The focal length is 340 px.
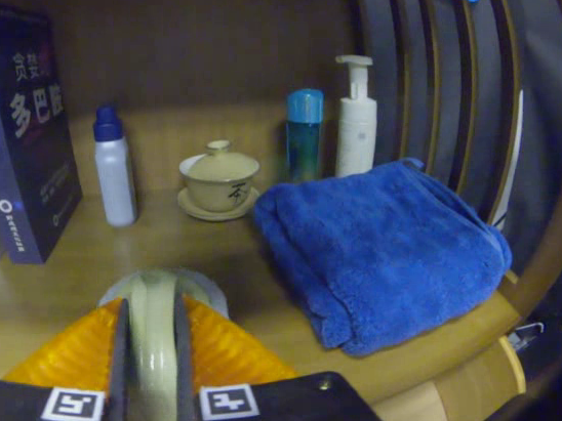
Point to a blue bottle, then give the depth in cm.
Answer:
(305, 134), 34.2 cm

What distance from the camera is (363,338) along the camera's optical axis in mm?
177

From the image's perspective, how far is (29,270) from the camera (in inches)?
8.97

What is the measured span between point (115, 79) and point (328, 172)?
0.317 metres

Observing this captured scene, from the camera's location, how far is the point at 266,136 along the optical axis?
0.423 meters

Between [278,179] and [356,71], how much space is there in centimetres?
19.5

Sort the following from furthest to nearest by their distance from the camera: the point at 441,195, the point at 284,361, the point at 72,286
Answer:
the point at 441,195 > the point at 72,286 > the point at 284,361

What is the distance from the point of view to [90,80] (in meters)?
0.315

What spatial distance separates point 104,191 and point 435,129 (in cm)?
34.1

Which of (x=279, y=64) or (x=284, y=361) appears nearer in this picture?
(x=284, y=361)

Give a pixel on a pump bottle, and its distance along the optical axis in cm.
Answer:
(356, 116), 35.6 cm

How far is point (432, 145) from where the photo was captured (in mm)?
317

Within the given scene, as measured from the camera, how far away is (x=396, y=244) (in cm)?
22.8

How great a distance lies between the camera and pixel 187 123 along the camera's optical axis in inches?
15.01

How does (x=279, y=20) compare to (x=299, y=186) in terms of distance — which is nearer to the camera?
(x=299, y=186)

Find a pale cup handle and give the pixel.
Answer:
(152, 304)

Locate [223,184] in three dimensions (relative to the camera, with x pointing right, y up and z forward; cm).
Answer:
(-5.4, 2.7, 31.1)

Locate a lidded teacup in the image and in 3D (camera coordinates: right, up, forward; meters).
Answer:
(219, 179), at (-0.057, 0.033, 0.308)

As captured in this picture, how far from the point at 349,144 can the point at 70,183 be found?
32.6cm

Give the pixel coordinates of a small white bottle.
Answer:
(114, 169)

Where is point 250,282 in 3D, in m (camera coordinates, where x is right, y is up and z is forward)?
(-0.021, -0.064, 0.260)

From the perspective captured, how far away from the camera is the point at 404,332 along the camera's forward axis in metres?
0.183

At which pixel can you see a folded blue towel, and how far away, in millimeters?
(377, 253), 216 millimeters
